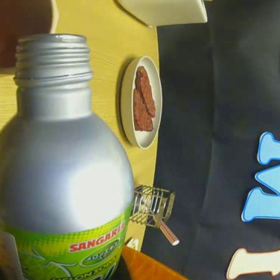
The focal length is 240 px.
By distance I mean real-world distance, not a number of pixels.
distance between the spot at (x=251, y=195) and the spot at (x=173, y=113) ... 40.6 cm.
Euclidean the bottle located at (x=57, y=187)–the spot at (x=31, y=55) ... 4.9 cm.
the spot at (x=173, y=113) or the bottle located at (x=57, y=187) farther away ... The spot at (x=173, y=113).
